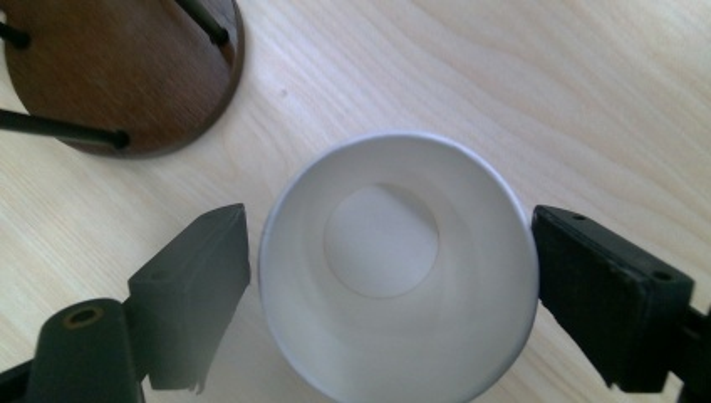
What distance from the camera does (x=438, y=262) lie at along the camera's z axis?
0.166m

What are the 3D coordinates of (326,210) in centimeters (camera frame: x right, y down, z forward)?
(-1.3, 0.5, 16.6)

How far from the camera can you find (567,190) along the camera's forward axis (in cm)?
17.1

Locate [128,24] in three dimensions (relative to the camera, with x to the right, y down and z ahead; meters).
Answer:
(-0.102, -0.079, 0.163)

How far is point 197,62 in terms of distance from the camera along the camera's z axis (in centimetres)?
16.2

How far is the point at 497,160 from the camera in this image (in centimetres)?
17.1

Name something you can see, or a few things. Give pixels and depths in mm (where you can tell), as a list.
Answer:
- single white cup [394,334]
- holder [116,68]: 163 mm

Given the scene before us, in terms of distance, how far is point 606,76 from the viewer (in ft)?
0.558

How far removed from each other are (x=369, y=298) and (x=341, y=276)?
0.017 meters

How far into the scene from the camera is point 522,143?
0.561ft

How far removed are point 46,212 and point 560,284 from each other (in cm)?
21.8

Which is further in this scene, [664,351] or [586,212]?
[586,212]

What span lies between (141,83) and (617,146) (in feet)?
0.726

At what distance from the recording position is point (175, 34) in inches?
6.38

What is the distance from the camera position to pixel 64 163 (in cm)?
17.5

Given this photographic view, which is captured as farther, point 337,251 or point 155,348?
point 337,251

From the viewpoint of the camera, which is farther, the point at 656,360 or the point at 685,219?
the point at 685,219
